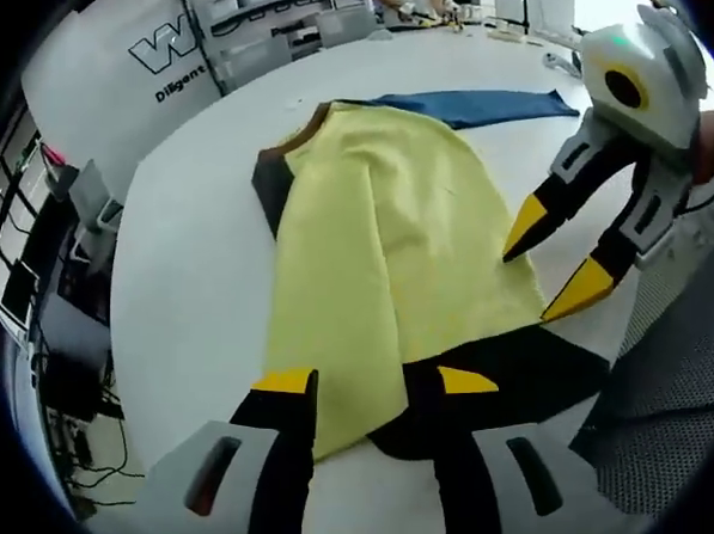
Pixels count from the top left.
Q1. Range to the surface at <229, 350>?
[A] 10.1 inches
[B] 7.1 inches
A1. [B] 7.1 inches

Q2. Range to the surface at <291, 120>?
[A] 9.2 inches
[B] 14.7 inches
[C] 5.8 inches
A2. [B] 14.7 inches

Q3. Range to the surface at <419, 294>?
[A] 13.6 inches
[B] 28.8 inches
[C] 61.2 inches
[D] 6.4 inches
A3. [D] 6.4 inches

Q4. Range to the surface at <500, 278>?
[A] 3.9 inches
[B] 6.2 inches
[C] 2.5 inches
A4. [B] 6.2 inches

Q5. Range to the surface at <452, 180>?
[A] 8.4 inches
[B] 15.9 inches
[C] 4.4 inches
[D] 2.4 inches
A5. [A] 8.4 inches

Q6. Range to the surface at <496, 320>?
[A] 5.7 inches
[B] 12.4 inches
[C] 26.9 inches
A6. [A] 5.7 inches

